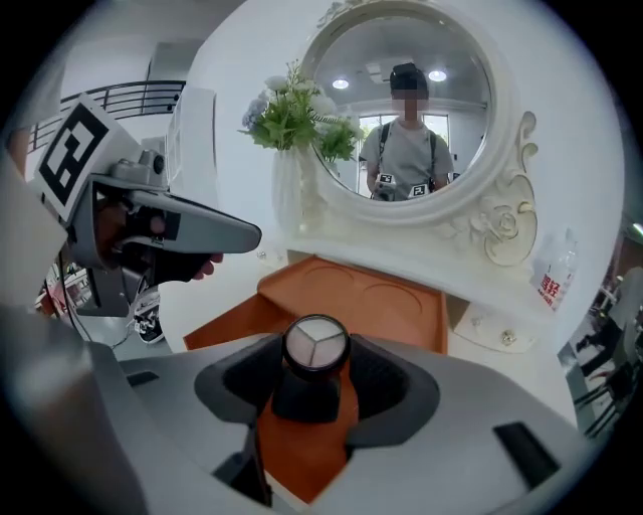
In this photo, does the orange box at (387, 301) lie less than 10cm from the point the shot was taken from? no
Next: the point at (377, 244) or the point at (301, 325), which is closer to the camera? the point at (301, 325)
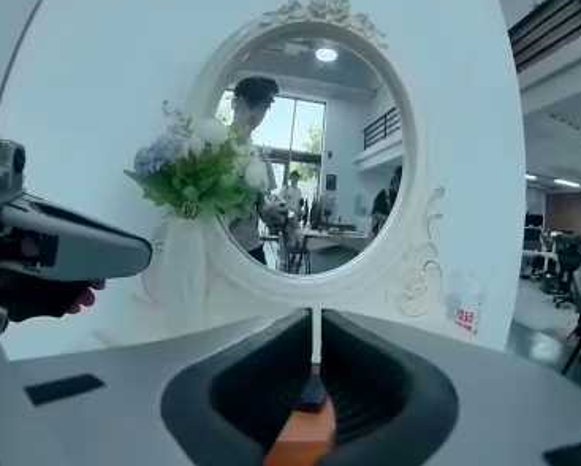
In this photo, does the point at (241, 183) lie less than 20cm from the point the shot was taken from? no
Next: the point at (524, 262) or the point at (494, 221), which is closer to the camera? the point at (494, 221)
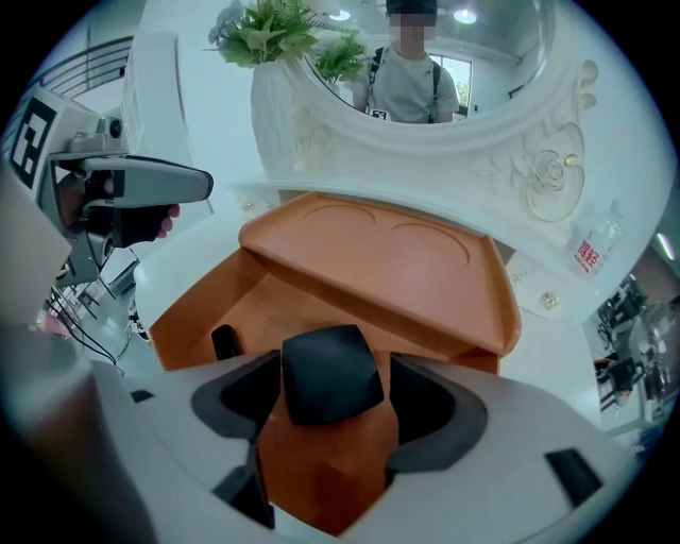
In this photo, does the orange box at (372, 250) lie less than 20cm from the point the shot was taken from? yes
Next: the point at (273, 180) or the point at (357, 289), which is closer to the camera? the point at (357, 289)
